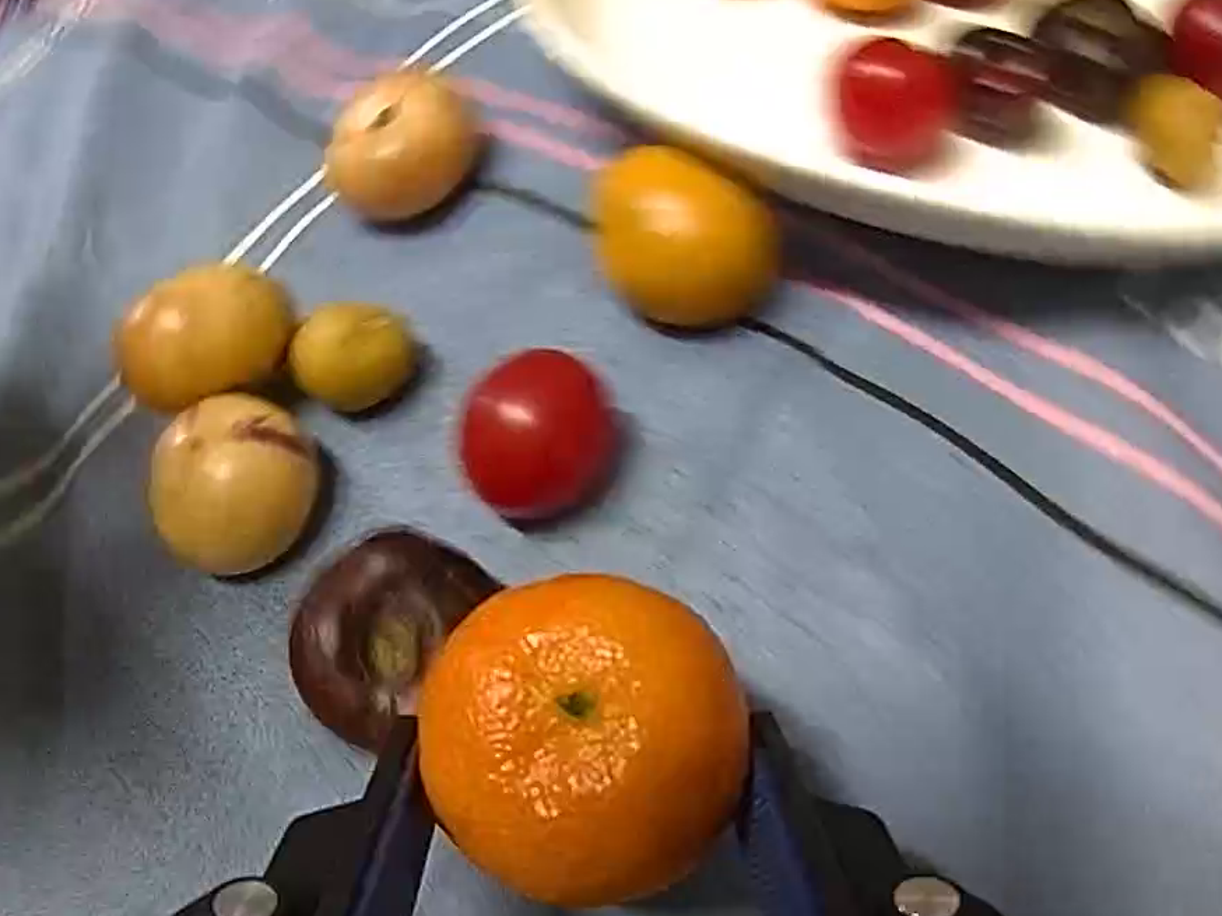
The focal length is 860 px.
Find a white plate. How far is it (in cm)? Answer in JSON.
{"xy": [729, 77], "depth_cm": 21.7}
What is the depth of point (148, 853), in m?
0.154
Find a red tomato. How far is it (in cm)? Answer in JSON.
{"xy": [534, 418], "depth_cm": 15.8}
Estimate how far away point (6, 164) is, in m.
0.302
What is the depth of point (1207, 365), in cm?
15.5
